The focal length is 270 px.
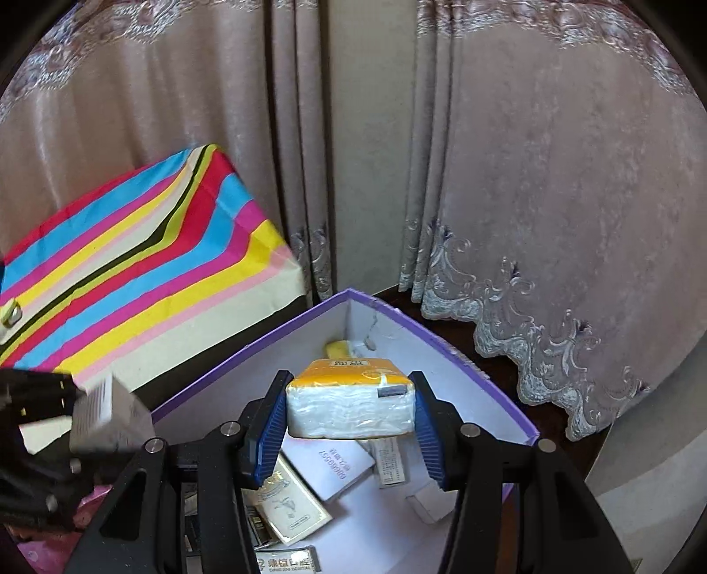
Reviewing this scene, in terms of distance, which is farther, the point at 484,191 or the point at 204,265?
the point at 484,191

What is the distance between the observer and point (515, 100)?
404 mm

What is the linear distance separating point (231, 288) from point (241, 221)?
3.86 inches

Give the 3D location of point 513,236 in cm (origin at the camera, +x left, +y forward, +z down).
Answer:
(-43.4, 60.8, -17.7)

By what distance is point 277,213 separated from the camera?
65.5 centimetres

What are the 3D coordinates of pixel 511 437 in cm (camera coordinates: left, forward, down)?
(-13.6, 17.9, 11.3)

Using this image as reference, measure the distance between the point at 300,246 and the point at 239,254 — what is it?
1.305 feet

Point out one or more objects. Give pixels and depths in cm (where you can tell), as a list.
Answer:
- white box (104,413)
- orange tissue pack (349,398): 9.6 cm
- striped cloth-covered table (133,274): 34.2 cm
- gold-edged card (292,504): 17.5 cm

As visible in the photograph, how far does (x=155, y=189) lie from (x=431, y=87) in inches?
29.73

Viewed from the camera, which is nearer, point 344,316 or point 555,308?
point 344,316

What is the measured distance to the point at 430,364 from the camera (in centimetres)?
23.3

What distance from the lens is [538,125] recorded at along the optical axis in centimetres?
39.8

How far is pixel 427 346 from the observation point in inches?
9.12

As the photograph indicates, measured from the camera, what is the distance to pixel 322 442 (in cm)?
22.8

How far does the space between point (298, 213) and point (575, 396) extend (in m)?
0.966

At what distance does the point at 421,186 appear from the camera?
0.772m

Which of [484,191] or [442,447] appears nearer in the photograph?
[442,447]

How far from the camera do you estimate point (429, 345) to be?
0.755 ft
